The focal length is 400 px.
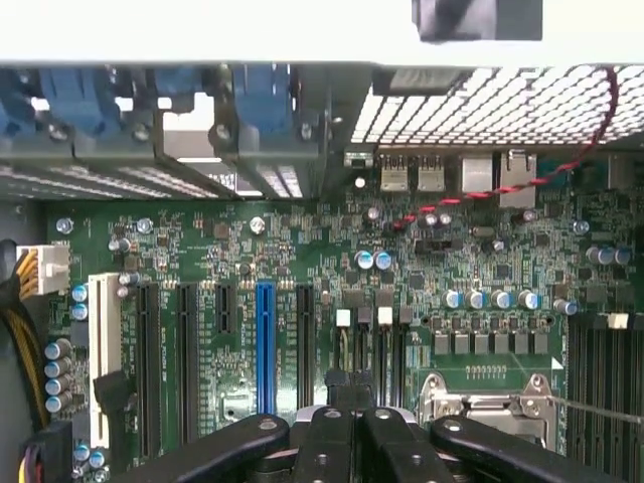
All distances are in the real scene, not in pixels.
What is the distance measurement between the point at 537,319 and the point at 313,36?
20.4 cm

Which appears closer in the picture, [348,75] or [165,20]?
[165,20]

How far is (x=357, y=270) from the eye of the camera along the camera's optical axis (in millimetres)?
208

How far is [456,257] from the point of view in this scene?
0.208 meters

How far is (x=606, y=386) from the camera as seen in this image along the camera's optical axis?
0.208m

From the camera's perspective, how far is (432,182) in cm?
19.2

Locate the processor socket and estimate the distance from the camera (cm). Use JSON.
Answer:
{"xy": [483, 403], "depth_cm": 20.5}

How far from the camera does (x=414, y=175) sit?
0.197 meters

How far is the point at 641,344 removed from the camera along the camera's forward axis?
0.208 meters

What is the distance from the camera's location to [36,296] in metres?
0.196

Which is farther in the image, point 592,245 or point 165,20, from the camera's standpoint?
point 592,245

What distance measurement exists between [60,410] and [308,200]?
17.0 centimetres

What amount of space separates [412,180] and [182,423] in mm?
172

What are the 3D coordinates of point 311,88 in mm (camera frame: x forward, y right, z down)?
(91, -2, -36)

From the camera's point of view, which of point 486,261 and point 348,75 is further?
point 486,261

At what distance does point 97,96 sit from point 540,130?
0.484ft

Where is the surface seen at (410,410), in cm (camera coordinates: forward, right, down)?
(20.8, 4.7, 8.6)

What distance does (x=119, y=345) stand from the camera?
0.204 metres

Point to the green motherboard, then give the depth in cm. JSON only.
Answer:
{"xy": [302, 263], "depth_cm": 20.7}
